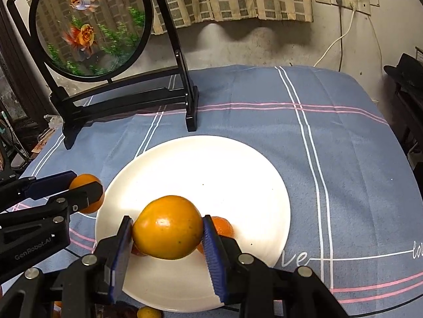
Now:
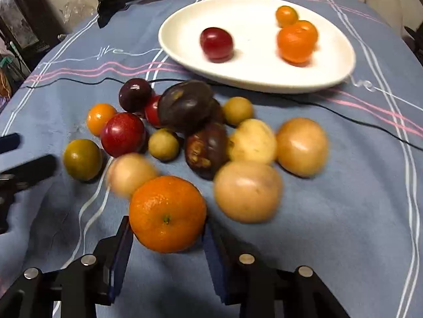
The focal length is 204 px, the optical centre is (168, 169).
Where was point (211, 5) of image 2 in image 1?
[152, 157]
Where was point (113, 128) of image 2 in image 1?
hidden
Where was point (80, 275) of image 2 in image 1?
on the gripper
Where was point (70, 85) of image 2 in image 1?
hidden
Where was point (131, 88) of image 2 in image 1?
hidden
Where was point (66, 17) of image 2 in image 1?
hidden
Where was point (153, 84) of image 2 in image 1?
hidden
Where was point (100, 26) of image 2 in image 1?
[67, 148]
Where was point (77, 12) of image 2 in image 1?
hidden
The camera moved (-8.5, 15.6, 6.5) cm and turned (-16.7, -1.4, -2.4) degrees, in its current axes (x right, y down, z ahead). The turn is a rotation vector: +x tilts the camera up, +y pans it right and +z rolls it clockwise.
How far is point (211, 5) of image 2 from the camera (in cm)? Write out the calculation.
Same point in image 1: (152, 157)
Lens distortion: too large to triangulate
Estimated depth ≈ 24.8 cm
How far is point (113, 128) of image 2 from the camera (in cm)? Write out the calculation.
Same point in image 1: hidden, so can't triangulate
Estimated depth ≈ 16.5 cm
